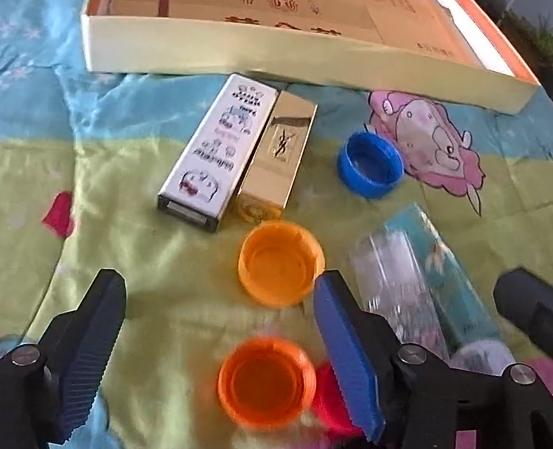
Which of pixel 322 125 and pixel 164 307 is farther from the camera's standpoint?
pixel 322 125

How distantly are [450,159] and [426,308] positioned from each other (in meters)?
0.104

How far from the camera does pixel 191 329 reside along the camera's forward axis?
0.128 meters

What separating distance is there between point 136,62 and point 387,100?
138 mm

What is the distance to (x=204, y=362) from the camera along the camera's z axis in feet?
0.405

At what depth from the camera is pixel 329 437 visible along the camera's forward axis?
122mm

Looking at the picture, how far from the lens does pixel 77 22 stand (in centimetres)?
17.8

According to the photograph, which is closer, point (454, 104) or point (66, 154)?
point (66, 154)

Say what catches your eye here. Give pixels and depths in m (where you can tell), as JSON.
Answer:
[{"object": "white printed box", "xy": [214, 153], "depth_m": 0.152}, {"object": "blue cap", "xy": [370, 164], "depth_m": 0.181}, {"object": "shallow cardboard box", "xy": [297, 61], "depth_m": 0.186}, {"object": "clear case", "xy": [396, 287]}, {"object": "gold box", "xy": [278, 153], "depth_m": 0.155}, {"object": "red cap", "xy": [332, 395]}]

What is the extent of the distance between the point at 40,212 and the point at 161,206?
0.048m

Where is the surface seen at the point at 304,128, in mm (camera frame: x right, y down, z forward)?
(12, -41, 164)

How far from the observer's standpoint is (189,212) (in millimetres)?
142

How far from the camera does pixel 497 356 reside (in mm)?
131

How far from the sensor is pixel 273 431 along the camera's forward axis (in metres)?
0.119

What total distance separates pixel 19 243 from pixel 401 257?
0.143m

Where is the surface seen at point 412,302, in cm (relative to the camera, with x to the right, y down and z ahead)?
(4.9, 2.9, 13.5)

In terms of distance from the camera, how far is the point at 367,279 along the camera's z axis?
0.146 metres

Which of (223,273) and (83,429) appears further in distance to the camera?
(223,273)
